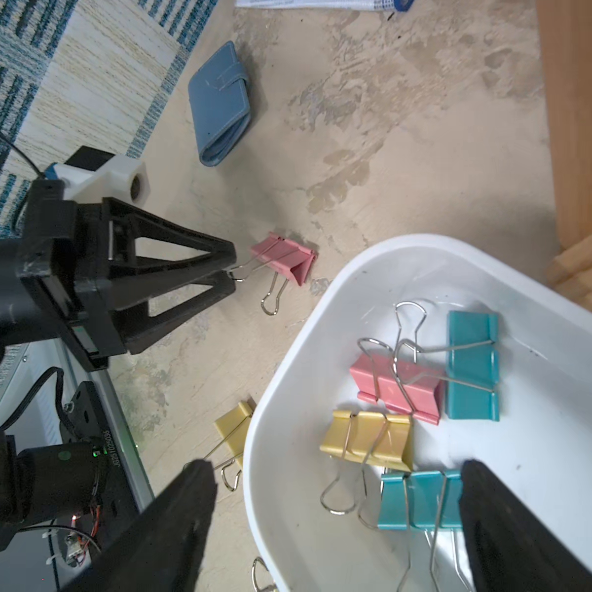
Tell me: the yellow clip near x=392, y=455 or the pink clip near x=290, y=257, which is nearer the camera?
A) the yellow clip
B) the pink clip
A) the yellow clip
